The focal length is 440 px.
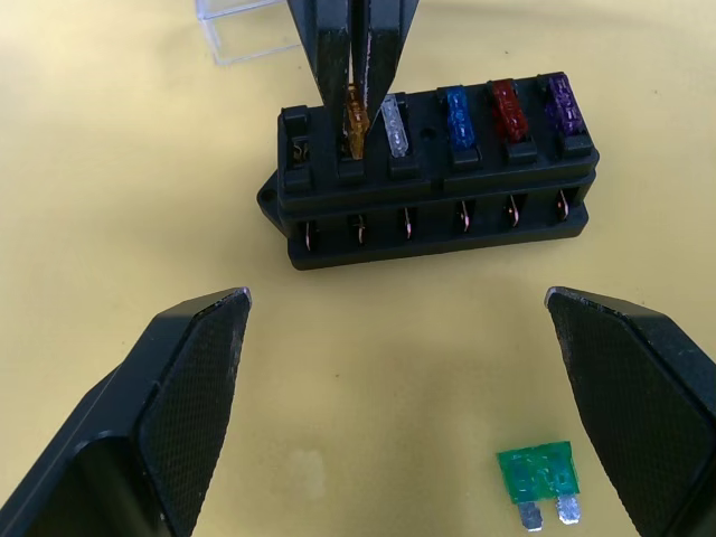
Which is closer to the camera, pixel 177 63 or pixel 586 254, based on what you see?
pixel 586 254

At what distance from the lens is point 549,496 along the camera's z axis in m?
0.107

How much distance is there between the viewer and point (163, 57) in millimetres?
201

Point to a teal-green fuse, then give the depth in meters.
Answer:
[539,476], 0.108 meters

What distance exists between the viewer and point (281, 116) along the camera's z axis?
0.447 ft

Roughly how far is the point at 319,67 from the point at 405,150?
0.107 ft

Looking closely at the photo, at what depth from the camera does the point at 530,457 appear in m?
0.110

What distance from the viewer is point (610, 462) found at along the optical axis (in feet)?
0.256

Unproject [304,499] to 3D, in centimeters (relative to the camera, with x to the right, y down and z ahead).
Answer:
(-1.4, 6.2, 11.5)

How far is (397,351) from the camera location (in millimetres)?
132

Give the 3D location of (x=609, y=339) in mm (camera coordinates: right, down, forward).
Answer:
(45, 13, 78)

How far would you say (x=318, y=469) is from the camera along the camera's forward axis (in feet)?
0.389

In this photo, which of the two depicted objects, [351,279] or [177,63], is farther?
[177,63]

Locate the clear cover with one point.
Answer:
[252,27]

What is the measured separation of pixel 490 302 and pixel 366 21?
87 millimetres

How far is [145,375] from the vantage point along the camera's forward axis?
62mm

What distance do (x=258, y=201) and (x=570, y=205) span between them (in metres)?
0.101

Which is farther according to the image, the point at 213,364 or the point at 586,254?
the point at 586,254

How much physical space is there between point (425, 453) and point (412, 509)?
0.046 feet
